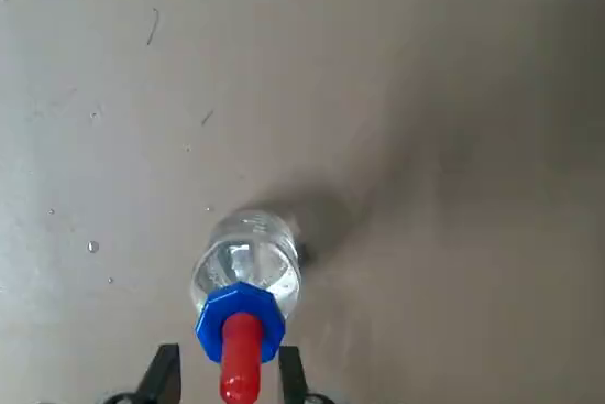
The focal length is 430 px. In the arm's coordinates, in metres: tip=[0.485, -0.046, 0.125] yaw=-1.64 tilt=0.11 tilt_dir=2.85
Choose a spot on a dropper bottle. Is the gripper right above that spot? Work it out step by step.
Dropper bottle: pixel (243, 286)
Going straight down, the gripper lands at: (231, 365)
Offset right in the picture ≈ 0.004 m
Offset up in the picture ≈ 0.021 m
Picture right, in the arm's axes = (cos(yaw), sin(yaw)) = (cos(-1.64), sin(-1.64)) = (-0.069, -0.998)
Picture up, in the arm's axes = (-sin(yaw), cos(yaw)) = (0.998, -0.069)
Move = offset right * picture right + offset up * picture up = 0.004 * (-0.069, -0.998) + 0.021 * (0.998, -0.069) = (0.021, -0.005) m
Goal = tip + move = (0.485, -0.046) + (0.021, -0.005) = (0.506, -0.051) m
Length of the move = sqrt(0.021^2 + (-0.005)^2) = 0.022 m
Lined up (within 0.02 m)? 0.022 >= 0.02, so no
